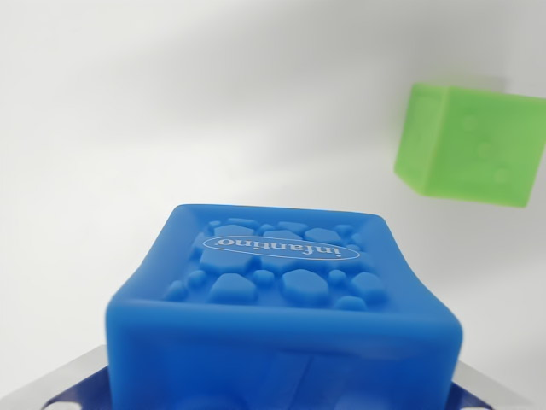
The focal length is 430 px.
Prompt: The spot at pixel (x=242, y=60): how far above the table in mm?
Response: 0 mm.

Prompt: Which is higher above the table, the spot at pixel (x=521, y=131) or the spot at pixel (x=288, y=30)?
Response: The spot at pixel (x=521, y=131).

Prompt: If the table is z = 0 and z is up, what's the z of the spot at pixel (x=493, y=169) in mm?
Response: 51 mm.

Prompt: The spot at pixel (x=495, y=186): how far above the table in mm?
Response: 52 mm.

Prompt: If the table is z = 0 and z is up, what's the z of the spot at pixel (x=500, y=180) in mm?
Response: 51 mm.

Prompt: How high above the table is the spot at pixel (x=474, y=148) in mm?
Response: 51 mm.

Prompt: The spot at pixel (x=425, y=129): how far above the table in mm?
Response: 38 mm.

